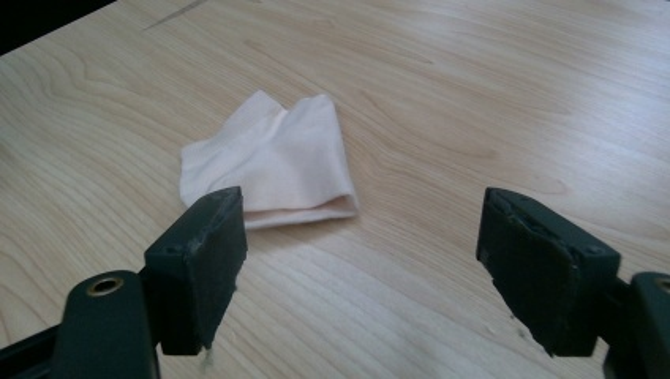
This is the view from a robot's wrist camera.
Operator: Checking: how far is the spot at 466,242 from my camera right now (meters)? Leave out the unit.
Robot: 0.174
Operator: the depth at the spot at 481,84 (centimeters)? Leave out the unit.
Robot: 24.2
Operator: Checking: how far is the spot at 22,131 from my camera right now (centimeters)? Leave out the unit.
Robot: 23.7
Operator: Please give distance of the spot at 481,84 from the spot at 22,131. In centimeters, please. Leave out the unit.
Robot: 32.2
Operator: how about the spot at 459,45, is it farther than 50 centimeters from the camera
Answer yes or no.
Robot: no
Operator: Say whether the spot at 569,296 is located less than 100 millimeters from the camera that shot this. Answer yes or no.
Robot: yes
